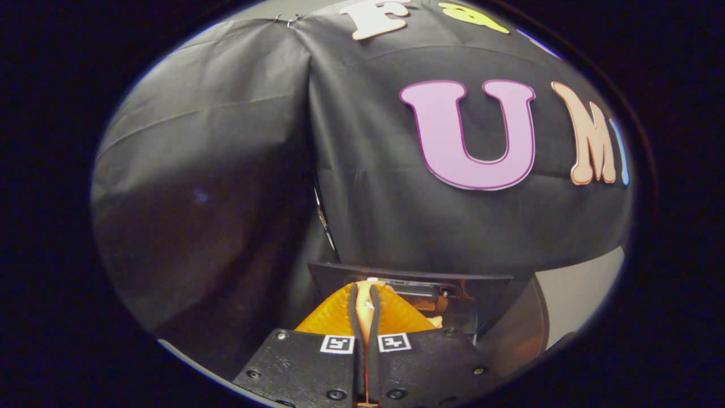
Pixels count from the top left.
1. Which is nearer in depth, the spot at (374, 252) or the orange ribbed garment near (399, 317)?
the orange ribbed garment near (399, 317)
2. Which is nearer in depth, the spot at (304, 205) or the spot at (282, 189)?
the spot at (282, 189)
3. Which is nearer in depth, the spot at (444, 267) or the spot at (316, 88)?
the spot at (316, 88)
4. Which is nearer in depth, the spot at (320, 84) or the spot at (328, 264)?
the spot at (328, 264)
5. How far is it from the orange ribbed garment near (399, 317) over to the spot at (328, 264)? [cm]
23.0 cm
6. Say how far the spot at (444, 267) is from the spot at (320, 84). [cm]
66.3 cm
